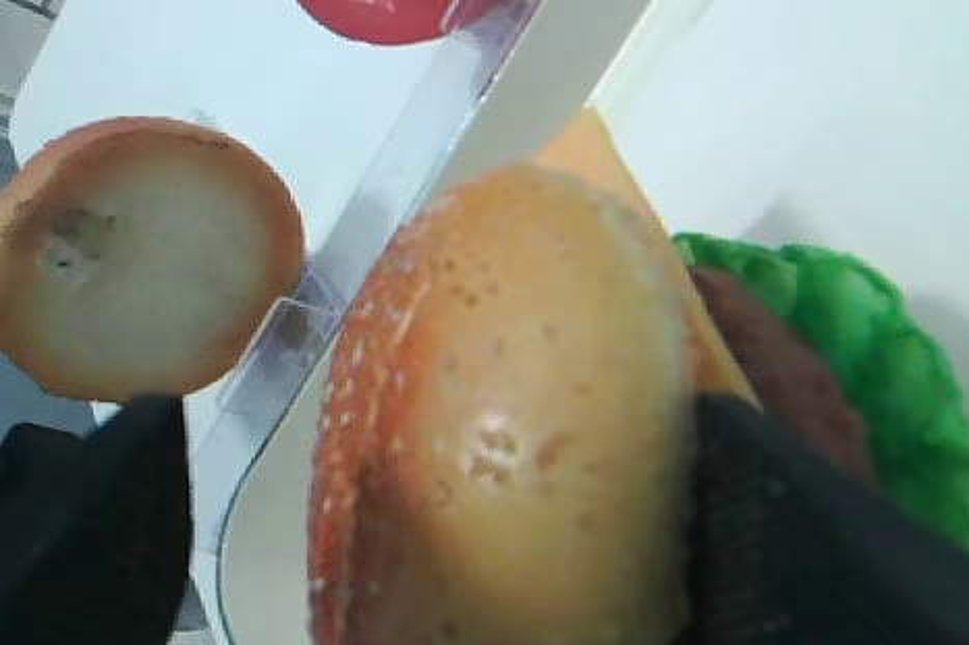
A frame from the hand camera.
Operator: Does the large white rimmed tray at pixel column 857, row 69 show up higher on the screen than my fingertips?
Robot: Yes.
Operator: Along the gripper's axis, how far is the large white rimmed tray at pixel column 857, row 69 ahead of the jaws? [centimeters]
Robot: It's 10.8 cm.
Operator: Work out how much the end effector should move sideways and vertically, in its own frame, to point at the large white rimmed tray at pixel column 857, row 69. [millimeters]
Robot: Move the gripper 89 mm to the right and 25 mm up.
